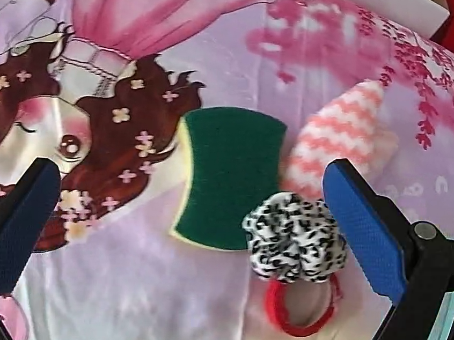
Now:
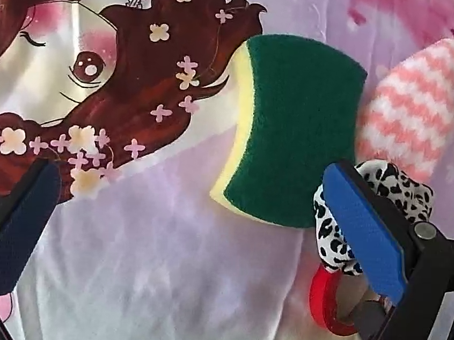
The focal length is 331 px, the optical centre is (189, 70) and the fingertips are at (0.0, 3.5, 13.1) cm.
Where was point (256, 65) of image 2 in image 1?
[193, 134]
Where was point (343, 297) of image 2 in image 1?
[295, 305]
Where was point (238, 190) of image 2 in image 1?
[189, 227]
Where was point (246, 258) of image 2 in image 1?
[204, 279]
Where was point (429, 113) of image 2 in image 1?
[346, 148]
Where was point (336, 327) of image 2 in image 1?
[294, 331]
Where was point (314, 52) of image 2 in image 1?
[239, 117]
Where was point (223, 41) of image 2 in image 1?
[171, 116]
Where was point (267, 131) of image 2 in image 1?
[206, 181]
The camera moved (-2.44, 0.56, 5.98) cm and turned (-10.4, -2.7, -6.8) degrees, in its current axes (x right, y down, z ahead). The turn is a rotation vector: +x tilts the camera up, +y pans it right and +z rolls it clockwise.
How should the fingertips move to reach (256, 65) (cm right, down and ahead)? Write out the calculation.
Same point in image 1: (193, 134)
Lens distortion: small
With the camera's turn undone = (193, 134) rotated by (10.4, 2.7, 6.8) degrees = (204, 74)
Parallax in x = 204 − 256 = -52 px
Pixels from centre = 204 − 189 = 15 px
Depth = (focal length × move right − pixels from centre × move ahead) ÷ parallax = (331 × (-2.44) − 15 × 5.98) ÷ (-52) = (-807.64 − 89.7) ÷ (-52) = -897.34 ÷ (-52) = 17.3 cm
Right of the camera = (x − centre x) × depth ÷ focal length = (256 − 189) × 17.3 ÷ 331 = 3.5 cm
Down from the camera = (y − centre y) × depth ÷ focal length = (65 − 70) × 17.3 ÷ 331 = -0.3 cm
Offset = (right, down, depth) − fingertips = (3.5, -0.3, 17.3) − (0.0, 3.5, 13.1) = (3.5, -3.8, 4.2) cm
Between the fingers? no
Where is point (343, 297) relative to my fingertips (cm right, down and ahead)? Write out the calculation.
Same point in image 1: (295, 305)
Lens distortion: too large to triangulate
Depth by eye ≈ 14.6 cm
Right of the camera ≈ 9.2 cm
Down from the camera ≈ 13.5 cm
Offset = (right, down, depth) − fingertips = (9.2, 13.5, 14.6) − (0.0, 3.5, 13.1) = (9.2, 10.0, 1.5) cm
Between the fingers? no
